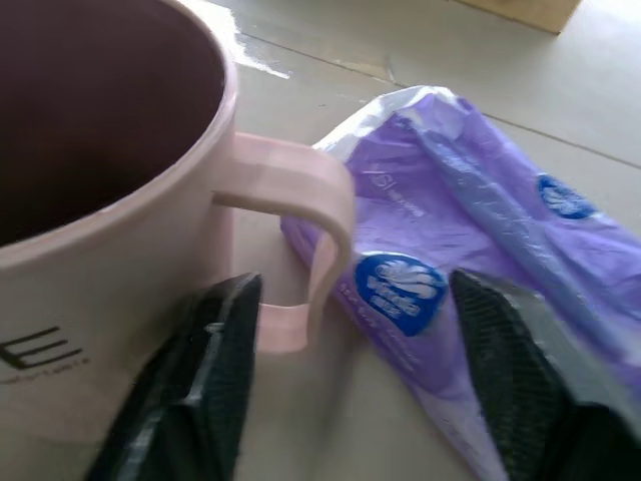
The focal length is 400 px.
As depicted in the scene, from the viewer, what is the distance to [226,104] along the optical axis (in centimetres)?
7.1

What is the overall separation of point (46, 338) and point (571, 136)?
0.28 meters

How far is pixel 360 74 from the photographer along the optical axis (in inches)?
9.13

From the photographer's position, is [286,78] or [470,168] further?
[286,78]

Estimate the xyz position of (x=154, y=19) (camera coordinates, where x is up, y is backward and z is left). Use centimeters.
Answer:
(4.5, -7.9, 3.2)

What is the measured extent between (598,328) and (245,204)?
123 millimetres

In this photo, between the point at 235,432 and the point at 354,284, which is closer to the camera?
the point at 235,432

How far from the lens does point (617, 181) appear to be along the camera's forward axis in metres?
0.22

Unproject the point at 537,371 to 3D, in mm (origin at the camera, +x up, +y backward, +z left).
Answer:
(-21, -63, -36)

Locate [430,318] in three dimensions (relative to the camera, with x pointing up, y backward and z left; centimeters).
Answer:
(-2.3, -11.5, -3.4)

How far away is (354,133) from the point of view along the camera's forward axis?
6.19 inches

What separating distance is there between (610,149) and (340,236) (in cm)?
23.7

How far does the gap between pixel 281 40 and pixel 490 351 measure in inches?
8.87

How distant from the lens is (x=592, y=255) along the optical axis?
140 mm

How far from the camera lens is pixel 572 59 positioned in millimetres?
309

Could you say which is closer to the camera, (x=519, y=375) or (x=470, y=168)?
(x=519, y=375)

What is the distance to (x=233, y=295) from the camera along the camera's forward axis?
8.0 cm

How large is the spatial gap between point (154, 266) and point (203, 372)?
0.02 meters

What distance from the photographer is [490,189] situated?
14.2 cm

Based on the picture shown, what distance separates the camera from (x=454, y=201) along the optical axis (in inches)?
5.81

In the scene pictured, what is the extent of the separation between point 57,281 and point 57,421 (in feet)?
0.16

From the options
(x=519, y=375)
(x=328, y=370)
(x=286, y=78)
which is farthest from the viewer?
(x=286, y=78)

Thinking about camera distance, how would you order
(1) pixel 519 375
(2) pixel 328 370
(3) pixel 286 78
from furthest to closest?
(3) pixel 286 78 → (2) pixel 328 370 → (1) pixel 519 375
